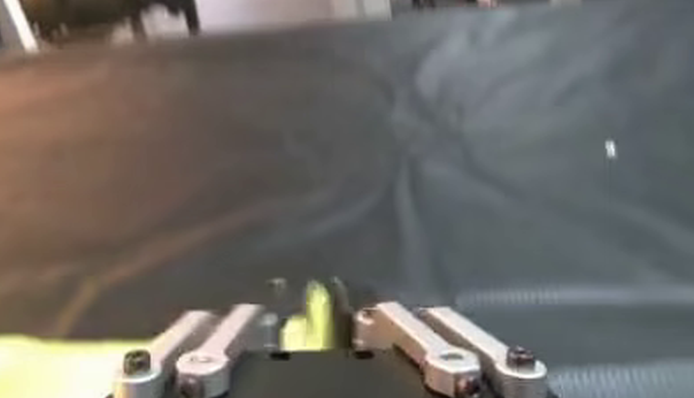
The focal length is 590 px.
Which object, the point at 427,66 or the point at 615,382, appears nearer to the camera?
the point at 615,382

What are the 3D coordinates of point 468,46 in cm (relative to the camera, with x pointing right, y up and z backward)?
(8.9, 11.3, -43.8)

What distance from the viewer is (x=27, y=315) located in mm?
274

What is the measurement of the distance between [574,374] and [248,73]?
0.316 meters

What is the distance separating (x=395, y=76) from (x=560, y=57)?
11.1 centimetres

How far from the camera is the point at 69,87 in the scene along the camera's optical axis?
468mm

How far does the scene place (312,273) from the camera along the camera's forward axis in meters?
0.278

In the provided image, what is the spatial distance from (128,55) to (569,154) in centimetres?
38.0

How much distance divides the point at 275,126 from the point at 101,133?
0.431 ft

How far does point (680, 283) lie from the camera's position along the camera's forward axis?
0.834 feet

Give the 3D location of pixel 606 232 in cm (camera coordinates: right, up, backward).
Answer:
(11.6, -1.4, -28.0)

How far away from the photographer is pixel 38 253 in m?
0.309

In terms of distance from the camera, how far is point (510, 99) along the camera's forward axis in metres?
0.375

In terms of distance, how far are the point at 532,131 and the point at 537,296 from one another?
12.4cm

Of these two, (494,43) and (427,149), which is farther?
(494,43)

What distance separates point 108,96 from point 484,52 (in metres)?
0.291

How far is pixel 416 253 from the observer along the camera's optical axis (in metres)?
0.281

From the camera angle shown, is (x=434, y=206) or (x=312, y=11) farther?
(x=312, y=11)

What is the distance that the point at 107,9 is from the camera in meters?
1.771

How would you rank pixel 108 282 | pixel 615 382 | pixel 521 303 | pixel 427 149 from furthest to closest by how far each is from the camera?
pixel 427 149 > pixel 108 282 > pixel 521 303 > pixel 615 382

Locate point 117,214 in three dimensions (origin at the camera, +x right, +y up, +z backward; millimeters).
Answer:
(-133, -9, -328)

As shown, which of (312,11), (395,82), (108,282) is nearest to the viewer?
(108,282)

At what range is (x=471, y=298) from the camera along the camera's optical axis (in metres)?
0.259
